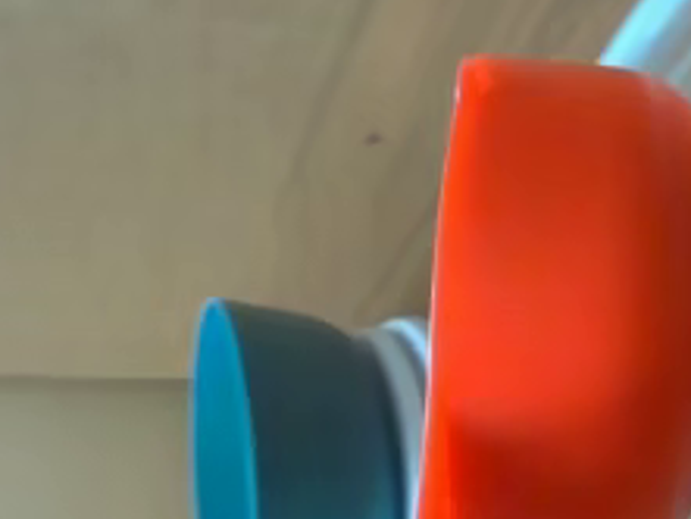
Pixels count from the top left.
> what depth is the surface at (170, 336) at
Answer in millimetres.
Depth: 1083 millimetres.
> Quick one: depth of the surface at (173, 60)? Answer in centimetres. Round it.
It's 65 centimetres away.
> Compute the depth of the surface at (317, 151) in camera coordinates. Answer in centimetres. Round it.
Close to 71 centimetres.
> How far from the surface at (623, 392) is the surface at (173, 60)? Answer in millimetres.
approx 586 millimetres
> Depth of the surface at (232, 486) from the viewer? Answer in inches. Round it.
20 inches or so.
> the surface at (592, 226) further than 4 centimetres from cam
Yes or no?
yes
